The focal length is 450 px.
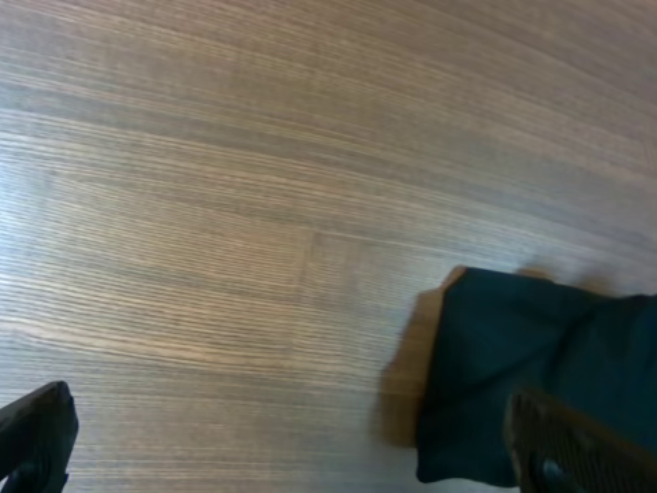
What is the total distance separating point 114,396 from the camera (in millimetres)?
257

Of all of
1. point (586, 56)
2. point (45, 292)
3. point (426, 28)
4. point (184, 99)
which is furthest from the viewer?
point (586, 56)

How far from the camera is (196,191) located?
27.6 centimetres

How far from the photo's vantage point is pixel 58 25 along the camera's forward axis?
24.8 centimetres

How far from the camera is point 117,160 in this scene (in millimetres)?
259

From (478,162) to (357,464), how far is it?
0.796 feet

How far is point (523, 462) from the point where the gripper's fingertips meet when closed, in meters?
0.048

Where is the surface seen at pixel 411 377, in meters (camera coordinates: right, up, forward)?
(0.060, -0.096, 0.331)

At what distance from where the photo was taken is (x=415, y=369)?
332mm

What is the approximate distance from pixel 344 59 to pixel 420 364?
8.95 inches

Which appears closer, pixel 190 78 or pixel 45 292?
pixel 45 292

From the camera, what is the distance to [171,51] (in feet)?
0.890

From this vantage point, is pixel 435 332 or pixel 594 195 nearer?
pixel 435 332

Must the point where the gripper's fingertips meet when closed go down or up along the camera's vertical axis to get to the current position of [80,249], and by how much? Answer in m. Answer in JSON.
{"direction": "up", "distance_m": 0.032}

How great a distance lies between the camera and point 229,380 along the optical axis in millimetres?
282

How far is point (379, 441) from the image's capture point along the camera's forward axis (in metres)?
0.321

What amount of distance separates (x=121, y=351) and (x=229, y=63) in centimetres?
19.4

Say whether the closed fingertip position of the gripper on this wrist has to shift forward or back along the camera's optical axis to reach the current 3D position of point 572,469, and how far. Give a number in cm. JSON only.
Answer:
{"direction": "back", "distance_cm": 1.8}

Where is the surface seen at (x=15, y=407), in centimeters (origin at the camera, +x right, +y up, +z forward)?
(-5.6, -2.9, 7.5)

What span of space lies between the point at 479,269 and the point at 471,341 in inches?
2.35

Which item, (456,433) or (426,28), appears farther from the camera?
(426,28)

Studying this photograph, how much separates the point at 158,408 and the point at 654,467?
26.1 centimetres

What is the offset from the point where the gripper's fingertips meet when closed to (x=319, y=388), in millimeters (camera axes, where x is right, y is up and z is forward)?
(2, -63, 210)

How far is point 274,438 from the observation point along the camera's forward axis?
293 millimetres

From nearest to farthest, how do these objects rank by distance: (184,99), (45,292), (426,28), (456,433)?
(45,292), (184,99), (456,433), (426,28)

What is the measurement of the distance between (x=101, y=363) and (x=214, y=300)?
0.076 meters

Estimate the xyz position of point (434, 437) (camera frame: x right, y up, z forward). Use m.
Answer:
(0.072, -0.132, 0.311)
